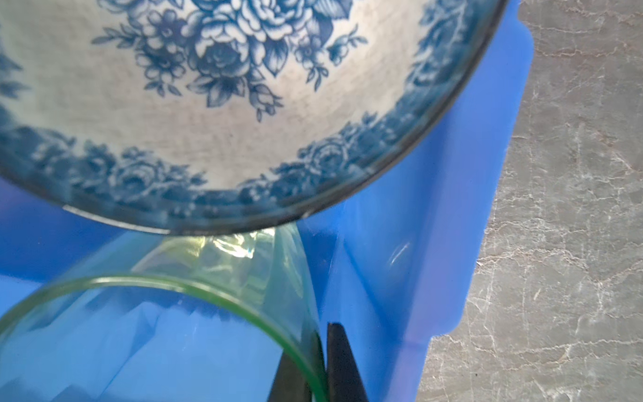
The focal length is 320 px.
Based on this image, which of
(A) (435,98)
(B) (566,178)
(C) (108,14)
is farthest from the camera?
(B) (566,178)

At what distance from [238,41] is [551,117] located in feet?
0.637

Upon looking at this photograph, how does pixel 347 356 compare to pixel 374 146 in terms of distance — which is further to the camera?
pixel 347 356

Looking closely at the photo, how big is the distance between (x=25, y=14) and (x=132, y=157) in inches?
1.53

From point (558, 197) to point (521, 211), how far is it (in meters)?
0.026

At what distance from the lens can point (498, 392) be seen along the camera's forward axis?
0.735 ft

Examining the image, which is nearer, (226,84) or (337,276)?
(226,84)

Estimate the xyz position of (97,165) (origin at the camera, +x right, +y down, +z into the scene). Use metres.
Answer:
(-0.047, -0.007, 0.065)

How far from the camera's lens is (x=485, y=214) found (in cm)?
9.5

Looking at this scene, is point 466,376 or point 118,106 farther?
point 466,376

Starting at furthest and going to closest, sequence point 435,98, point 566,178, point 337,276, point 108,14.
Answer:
1. point 566,178
2. point 337,276
3. point 108,14
4. point 435,98

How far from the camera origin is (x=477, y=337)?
0.705 feet

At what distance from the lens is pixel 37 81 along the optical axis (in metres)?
0.065

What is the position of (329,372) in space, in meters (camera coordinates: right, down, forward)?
(0.002, 0.039, 0.081)

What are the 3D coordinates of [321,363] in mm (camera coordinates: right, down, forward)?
(0, 37, 82)

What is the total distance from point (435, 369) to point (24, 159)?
233 millimetres

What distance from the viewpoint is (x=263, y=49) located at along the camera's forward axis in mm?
93

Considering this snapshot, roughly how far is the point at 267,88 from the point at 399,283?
69 mm

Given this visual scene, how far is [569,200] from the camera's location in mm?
202

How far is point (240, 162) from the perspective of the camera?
3.03 inches

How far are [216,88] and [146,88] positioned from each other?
0.019m

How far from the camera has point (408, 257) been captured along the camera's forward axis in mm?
97

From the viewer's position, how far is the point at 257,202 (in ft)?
0.215
